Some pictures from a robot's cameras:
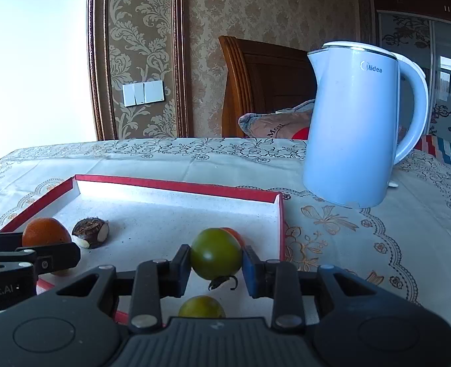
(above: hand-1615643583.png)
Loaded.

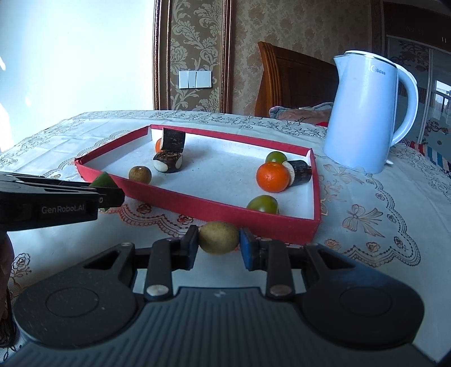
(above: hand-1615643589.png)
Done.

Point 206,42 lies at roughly 0.898 meters from the camera.
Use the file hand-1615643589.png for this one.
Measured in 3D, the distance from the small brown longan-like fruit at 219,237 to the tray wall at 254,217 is 0.065 meters.
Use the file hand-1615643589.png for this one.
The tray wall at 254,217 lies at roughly 0.186 meters from the camera.
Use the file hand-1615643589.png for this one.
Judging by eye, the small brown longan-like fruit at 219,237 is 0.130 meters from the camera.
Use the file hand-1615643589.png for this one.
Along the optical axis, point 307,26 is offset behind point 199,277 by 1.044 meters.
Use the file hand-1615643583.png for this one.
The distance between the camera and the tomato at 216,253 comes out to 0.124 meters.
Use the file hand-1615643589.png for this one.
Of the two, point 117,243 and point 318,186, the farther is point 318,186.
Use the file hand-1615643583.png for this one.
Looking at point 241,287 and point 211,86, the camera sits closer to point 241,287.
